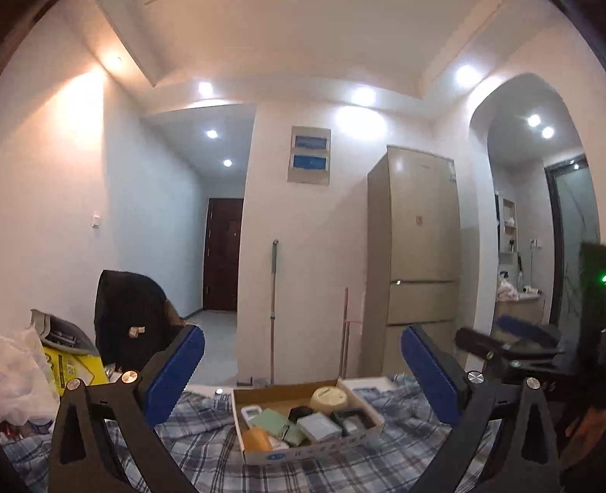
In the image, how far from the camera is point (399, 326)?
1231mm

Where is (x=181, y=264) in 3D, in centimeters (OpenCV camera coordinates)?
(-184.4, 26.3, 326.9)

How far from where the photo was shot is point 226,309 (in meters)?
4.15

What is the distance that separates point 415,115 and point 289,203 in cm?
153.6

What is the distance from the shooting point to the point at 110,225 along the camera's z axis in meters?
1.58

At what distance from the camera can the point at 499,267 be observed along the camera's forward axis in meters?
1.77

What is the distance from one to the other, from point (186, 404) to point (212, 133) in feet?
9.24

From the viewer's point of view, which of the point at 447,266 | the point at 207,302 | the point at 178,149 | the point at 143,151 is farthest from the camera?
the point at 207,302

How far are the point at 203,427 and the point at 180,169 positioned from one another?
11.255 ft

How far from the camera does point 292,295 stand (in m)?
1.69

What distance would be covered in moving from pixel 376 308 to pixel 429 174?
0.93 metres

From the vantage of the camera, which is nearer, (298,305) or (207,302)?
(298,305)

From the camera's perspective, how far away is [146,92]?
1477 mm

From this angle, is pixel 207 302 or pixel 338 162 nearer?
pixel 338 162

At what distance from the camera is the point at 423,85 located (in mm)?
1458

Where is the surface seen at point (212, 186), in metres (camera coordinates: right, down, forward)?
(-1.764, -1.194, 4.311)

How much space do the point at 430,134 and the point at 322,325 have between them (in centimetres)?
204.1

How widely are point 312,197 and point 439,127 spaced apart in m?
1.48

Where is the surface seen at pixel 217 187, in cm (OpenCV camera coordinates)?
(-166.6, -115.6, 431.8)

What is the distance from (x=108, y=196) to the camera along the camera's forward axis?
1.52 m

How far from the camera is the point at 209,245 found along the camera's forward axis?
4256 millimetres

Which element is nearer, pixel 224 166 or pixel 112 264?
pixel 112 264

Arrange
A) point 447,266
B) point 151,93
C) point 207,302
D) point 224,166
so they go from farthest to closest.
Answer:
point 207,302, point 224,166, point 151,93, point 447,266
